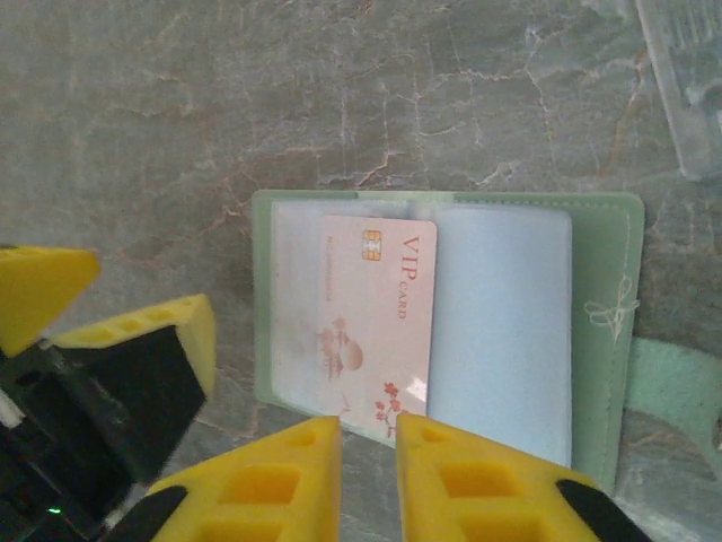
- Give an estimate of the overall length of the pale pink credit card.
- Roughly 90mm at its longest.
